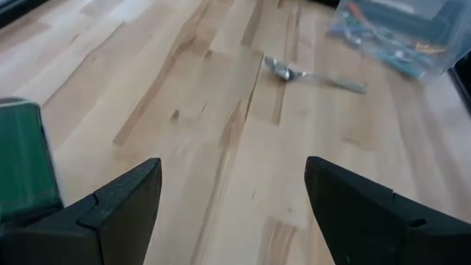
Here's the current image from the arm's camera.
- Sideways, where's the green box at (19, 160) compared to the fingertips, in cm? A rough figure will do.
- 11 cm left
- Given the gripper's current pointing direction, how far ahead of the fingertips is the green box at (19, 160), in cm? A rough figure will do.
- 4 cm
